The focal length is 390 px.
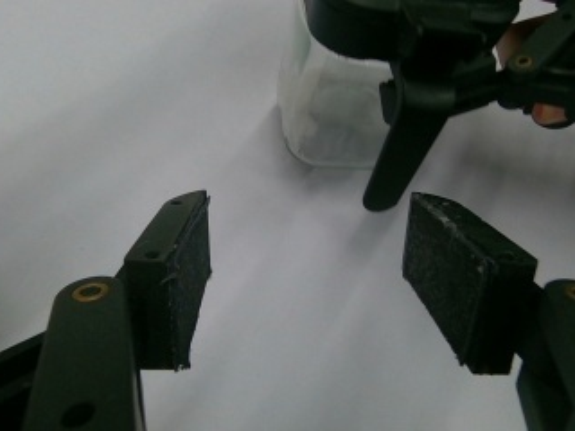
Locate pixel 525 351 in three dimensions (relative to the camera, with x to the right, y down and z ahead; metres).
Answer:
(0.043, 0.025, 0.072)

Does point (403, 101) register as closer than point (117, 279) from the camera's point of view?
No

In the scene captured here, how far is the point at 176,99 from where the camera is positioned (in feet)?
0.71

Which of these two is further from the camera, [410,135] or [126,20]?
[126,20]

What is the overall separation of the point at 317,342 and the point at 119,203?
0.374 ft

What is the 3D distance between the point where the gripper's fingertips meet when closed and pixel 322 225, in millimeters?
100

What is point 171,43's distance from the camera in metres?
0.23

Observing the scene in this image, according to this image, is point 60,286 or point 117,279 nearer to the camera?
point 117,279

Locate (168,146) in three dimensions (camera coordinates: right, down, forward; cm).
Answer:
(-6.3, -3.6, 20.3)

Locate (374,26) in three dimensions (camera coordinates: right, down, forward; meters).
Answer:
(0.031, -0.067, 0.139)

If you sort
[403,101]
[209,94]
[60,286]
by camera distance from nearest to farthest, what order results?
[403,101] → [60,286] → [209,94]

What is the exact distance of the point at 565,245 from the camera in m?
0.26

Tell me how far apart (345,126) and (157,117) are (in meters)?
0.10

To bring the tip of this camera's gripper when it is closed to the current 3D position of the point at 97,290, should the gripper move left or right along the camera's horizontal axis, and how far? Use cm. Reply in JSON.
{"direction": "left", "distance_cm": 3.9}

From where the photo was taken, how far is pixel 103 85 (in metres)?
0.21

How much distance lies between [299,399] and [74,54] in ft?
0.70

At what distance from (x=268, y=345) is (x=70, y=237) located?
3.96 inches

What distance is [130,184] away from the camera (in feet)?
0.62

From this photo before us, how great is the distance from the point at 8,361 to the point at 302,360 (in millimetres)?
133

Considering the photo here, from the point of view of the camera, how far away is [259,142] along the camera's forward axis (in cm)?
22.1

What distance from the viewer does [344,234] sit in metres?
0.21

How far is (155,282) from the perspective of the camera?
0.235 ft

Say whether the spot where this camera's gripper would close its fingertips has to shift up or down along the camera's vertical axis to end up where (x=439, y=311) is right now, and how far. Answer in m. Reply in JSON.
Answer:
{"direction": "down", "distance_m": 0.020}

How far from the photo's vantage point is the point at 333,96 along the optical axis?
0.18 metres

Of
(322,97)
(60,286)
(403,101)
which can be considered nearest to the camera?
(403,101)

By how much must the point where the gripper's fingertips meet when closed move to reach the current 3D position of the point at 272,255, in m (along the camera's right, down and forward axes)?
(-0.012, 0.018, 0.083)

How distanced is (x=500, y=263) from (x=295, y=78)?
0.486 feet
